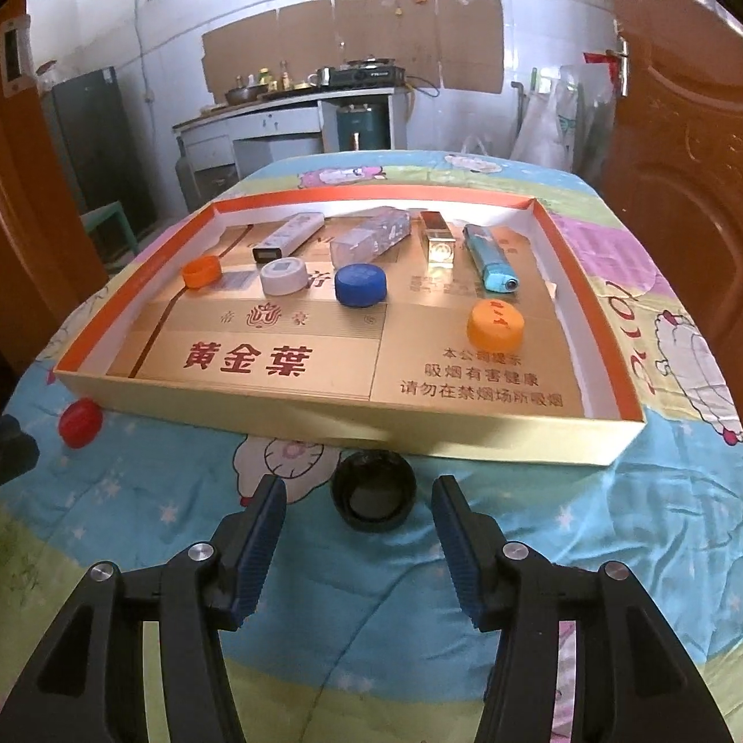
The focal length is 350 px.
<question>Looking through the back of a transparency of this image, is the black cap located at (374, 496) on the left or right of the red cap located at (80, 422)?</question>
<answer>left</answer>
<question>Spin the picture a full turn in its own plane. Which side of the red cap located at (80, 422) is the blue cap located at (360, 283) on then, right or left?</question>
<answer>right</answer>
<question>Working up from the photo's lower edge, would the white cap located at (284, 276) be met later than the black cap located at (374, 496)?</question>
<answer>yes</answer>
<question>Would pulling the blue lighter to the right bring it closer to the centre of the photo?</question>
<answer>no</answer>
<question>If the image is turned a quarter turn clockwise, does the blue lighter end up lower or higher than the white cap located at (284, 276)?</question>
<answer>lower</answer>
